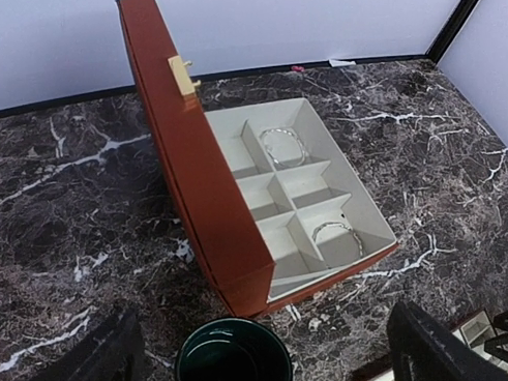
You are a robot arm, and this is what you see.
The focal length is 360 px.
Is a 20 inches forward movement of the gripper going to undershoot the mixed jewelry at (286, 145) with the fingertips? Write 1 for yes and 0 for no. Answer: 0
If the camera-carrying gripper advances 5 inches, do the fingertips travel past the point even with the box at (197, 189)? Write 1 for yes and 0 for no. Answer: 1
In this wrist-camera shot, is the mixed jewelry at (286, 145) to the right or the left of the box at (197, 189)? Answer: right
